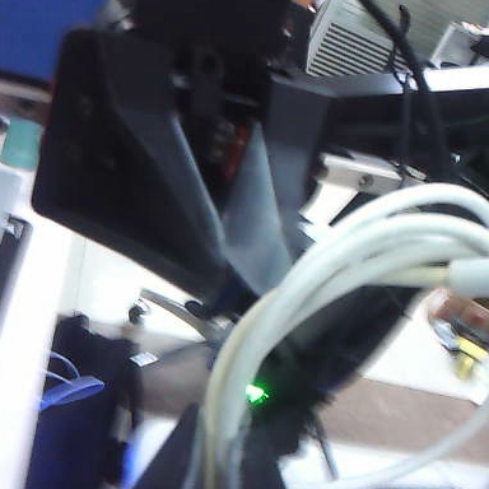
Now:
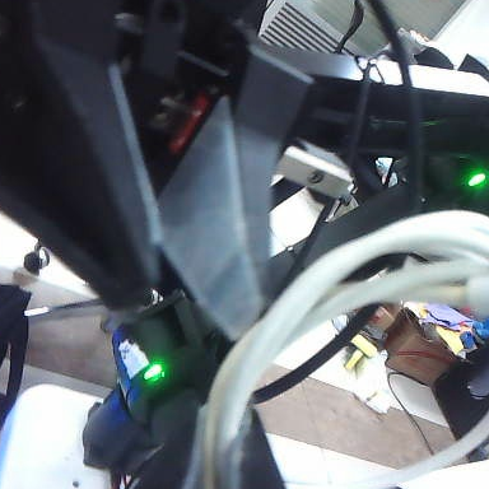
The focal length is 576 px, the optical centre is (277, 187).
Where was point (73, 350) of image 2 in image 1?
[185, 394]
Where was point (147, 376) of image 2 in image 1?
[252, 399]
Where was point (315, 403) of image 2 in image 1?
[430, 414]
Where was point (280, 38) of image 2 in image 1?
[332, 58]
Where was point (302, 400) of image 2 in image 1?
[417, 413]
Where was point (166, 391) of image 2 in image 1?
[269, 411]
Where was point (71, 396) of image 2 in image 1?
hidden
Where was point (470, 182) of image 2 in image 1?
out of view
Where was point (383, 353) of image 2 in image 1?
out of view
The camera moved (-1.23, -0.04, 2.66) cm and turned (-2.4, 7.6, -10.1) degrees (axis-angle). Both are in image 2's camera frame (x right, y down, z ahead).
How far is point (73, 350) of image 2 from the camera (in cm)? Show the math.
Same point in image 1: (185, 394)
Lens distortion: small
Corrected for the turn = (185, 394) rotated by (2.4, -7.6, 10.1) degrees = (73, 347)
Shift in y = 347 - 350 = -3 px, too small to triangulate
Depth ≈ 147.8 cm
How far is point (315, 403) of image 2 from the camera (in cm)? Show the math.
Same point in image 1: (430, 414)
Lens distortion: small
Corrected for the turn = (430, 414) rotated by (2.4, -7.6, 10.1) degrees = (311, 398)
Shift in y = 398 - 403 = -5 px, too small to triangulate
Depth ≈ 200.5 cm
